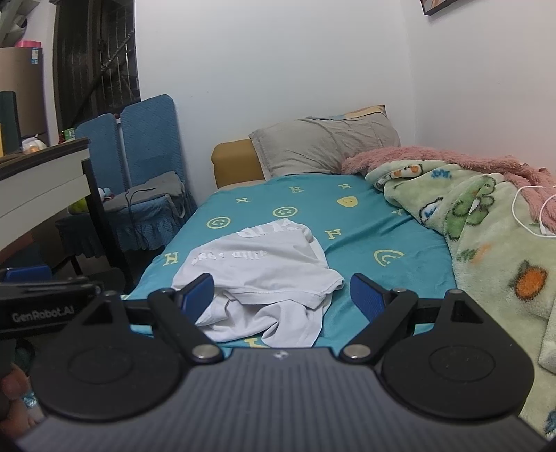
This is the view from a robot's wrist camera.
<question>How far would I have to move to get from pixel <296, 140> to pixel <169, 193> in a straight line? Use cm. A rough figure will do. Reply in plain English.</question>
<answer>approx 61cm</answer>
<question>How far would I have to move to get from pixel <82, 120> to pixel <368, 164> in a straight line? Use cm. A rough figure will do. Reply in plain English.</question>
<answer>approx 181cm</answer>
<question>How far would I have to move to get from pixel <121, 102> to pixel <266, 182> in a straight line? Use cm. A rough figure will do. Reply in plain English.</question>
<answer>approx 112cm</answer>
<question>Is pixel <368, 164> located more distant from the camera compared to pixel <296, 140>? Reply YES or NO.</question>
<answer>NO.</answer>
